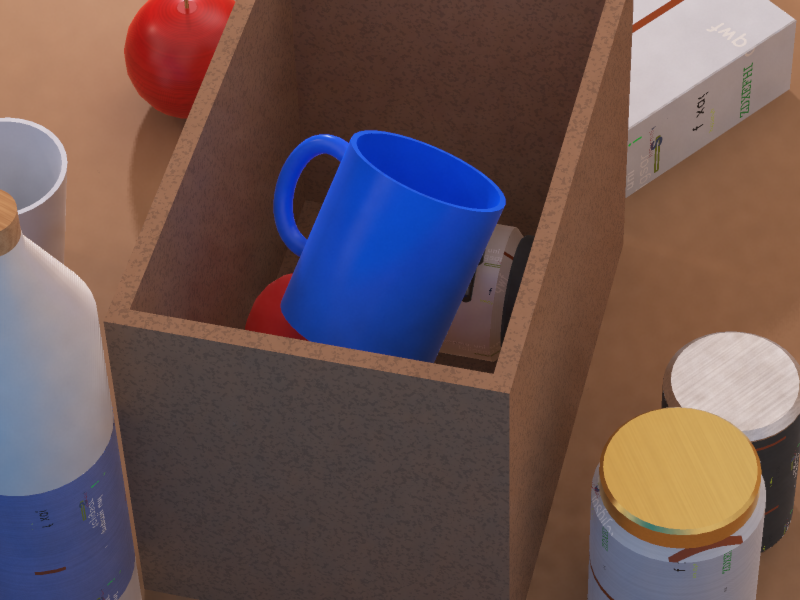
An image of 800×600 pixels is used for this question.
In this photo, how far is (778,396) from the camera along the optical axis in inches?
61.83

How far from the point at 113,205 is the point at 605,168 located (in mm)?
331

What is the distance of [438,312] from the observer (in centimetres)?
152.7

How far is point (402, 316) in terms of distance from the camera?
4.977ft

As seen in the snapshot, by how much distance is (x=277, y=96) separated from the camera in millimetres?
1701

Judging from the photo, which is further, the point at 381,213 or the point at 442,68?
the point at 442,68

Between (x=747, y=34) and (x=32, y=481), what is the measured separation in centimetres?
56.8

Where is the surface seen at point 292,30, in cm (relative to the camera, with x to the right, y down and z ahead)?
(-6.0, -15.0, 170.9)

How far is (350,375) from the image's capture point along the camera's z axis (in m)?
1.45

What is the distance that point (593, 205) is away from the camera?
1623 millimetres

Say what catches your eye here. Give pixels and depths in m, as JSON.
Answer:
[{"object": "mug", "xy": [385, 243], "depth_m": 1.503}]

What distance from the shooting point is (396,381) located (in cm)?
144.9

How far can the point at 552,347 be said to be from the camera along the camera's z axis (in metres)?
1.56

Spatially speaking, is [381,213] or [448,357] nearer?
[381,213]

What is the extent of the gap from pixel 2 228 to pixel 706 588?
1.306ft

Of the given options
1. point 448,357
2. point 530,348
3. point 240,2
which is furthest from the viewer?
point 448,357

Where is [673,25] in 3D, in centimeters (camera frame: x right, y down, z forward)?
(16.3, -16.4, 182.4)

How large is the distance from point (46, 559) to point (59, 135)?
16.04 inches
